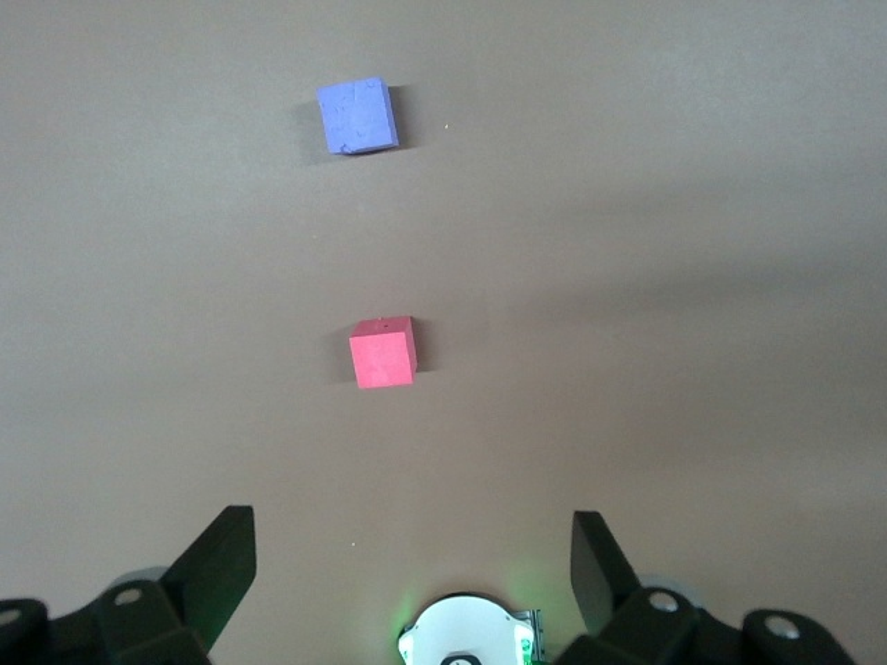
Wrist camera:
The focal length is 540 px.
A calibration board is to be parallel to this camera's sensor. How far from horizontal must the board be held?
~17°

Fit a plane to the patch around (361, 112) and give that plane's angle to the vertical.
~90°

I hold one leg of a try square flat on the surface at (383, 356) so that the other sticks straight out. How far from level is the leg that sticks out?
~89°

